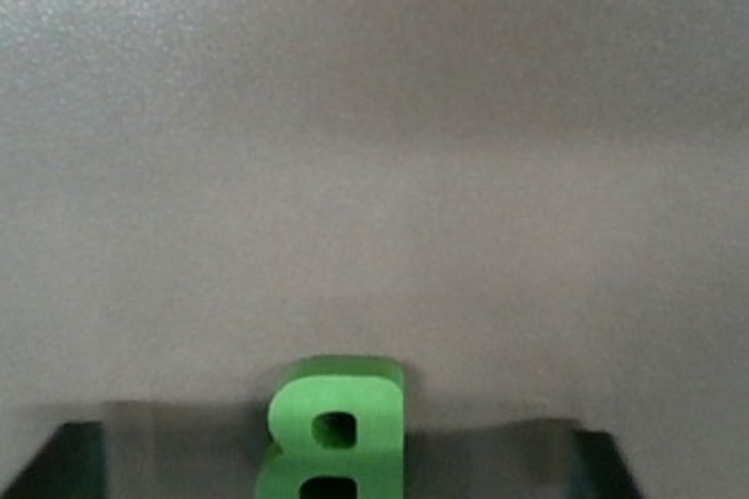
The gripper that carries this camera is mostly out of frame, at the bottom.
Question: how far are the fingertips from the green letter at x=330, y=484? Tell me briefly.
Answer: About 13 mm straight-line.

